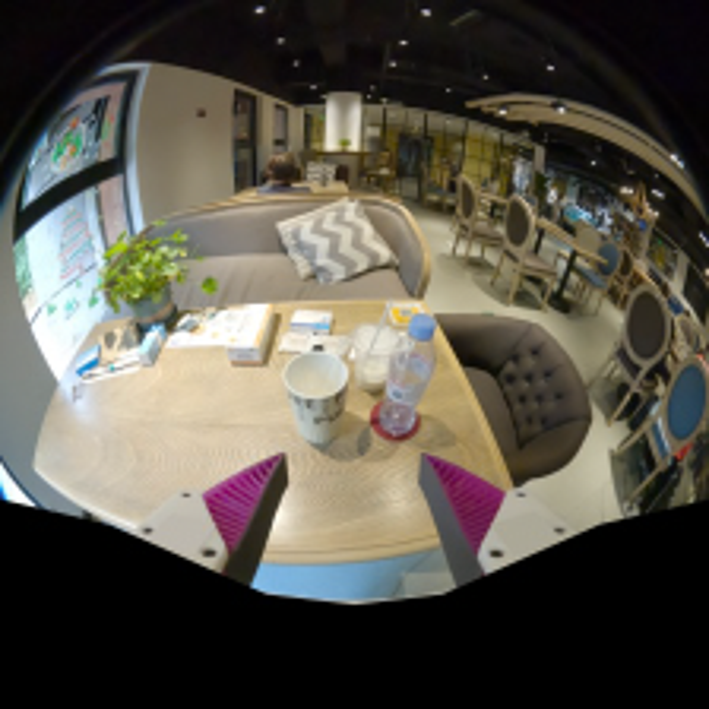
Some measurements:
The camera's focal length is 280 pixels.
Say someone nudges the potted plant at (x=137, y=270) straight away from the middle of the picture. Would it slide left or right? left
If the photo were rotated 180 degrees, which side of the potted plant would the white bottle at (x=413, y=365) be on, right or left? left
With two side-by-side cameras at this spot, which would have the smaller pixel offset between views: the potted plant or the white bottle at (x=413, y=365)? the potted plant
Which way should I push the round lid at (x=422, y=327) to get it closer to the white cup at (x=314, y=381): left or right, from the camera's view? left
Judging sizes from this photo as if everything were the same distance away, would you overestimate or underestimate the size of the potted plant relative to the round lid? underestimate
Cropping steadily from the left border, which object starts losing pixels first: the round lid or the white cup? the white cup
